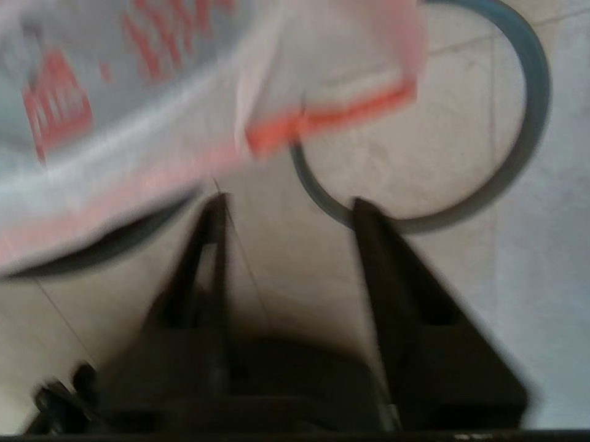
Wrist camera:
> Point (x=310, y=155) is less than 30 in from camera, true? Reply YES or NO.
YES
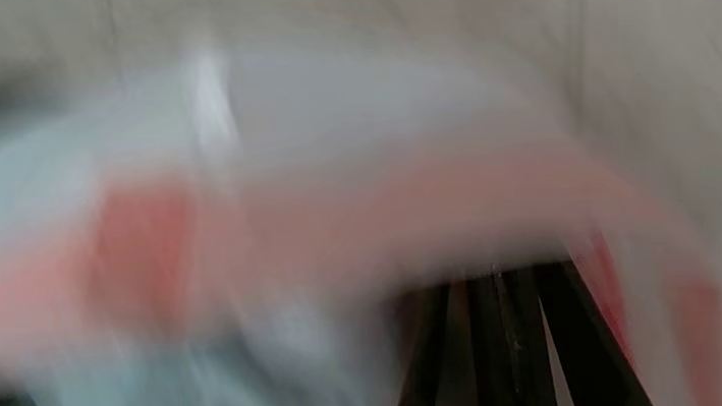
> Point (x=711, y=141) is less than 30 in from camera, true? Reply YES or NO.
YES
